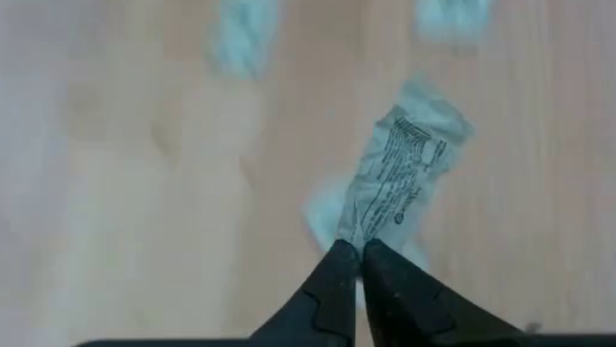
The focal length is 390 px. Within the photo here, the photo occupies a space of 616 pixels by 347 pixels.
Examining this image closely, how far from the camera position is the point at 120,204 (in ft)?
0.648

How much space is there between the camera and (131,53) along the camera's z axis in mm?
230

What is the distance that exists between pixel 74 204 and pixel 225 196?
0.271 ft

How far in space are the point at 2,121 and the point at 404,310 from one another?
10.24 inches

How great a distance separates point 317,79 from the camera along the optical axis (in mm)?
203

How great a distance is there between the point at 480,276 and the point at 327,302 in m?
0.115

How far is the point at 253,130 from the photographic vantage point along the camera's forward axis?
7.83 inches

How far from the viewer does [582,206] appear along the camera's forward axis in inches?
6.30

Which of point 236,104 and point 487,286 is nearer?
point 487,286

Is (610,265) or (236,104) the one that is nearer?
(610,265)

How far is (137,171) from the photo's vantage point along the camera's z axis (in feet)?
0.664

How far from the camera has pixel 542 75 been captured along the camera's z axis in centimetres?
18.3

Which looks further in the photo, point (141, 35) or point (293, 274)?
point (141, 35)

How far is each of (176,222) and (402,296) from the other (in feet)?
0.472

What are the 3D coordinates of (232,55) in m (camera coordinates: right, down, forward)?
(-0.042, -0.065, 0.217)

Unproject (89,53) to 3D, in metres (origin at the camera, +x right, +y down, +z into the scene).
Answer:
(-0.131, -0.072, 0.236)

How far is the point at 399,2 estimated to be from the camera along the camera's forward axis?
0.211 meters
